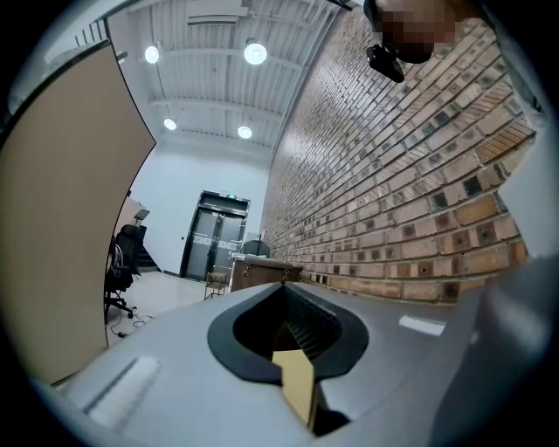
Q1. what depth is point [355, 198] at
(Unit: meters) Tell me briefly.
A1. Point [355, 198] sits about 0.58m away.

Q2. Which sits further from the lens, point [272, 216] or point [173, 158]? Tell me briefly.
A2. The more distant is point [173, 158].

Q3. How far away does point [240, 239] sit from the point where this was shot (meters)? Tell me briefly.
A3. Its depth is about 4.29m.

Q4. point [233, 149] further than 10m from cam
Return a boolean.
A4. False

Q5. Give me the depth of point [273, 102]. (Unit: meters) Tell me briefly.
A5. That's 3.39m.

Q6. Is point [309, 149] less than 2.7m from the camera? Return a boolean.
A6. True

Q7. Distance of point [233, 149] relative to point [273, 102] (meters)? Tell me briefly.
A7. 2.43m or so.

